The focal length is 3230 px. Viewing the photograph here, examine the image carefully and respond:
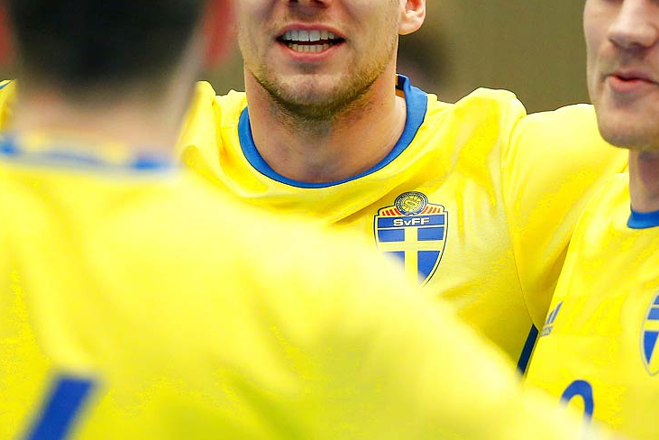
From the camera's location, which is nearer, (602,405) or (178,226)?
(178,226)

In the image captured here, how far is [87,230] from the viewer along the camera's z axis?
4118mm

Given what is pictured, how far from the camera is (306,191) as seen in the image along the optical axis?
7.22m

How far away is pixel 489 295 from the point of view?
6.99m

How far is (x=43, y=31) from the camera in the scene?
420 cm

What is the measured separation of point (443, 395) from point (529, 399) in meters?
0.14

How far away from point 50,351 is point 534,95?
19028mm

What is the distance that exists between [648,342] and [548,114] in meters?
1.62

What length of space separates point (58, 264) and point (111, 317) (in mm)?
106

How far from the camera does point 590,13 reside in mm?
6493

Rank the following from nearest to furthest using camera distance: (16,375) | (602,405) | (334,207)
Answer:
(16,375), (602,405), (334,207)

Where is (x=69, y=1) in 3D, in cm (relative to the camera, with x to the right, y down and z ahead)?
(-34, -28, 418)

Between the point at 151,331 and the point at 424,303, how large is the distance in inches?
14.4

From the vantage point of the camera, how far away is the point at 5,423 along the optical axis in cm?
404

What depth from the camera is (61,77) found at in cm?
422

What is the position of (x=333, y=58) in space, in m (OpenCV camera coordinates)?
(0.01, -0.36, 7.26)

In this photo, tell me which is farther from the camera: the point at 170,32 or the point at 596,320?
the point at 596,320

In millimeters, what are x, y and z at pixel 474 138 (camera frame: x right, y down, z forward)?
(334, -188, 7426)

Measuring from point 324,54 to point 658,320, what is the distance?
151 centimetres

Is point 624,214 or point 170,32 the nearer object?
point 170,32

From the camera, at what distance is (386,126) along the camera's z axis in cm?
745

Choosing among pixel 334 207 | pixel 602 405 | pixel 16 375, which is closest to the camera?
pixel 16 375

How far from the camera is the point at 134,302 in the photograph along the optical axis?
13.3 feet
